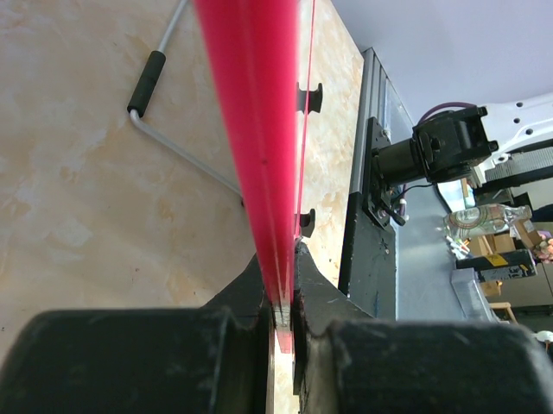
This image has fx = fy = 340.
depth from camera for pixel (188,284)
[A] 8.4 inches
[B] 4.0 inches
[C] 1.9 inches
[A]

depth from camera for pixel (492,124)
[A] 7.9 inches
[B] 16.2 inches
[B]

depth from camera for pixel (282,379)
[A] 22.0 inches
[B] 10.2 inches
[B]

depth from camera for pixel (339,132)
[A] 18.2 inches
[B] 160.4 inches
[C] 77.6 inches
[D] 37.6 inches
[A]

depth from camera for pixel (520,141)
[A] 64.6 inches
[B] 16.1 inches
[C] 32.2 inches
[B]

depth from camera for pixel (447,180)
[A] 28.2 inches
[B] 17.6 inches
[B]

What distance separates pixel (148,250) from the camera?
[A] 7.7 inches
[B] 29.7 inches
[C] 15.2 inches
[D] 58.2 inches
[A]

